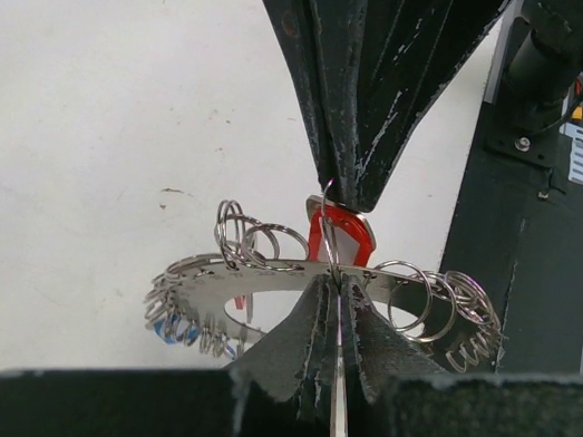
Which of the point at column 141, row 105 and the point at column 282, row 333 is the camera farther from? The point at column 141, row 105
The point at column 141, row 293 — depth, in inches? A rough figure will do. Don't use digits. Fifteen inches
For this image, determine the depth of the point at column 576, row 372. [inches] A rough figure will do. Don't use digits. Fourteen inches
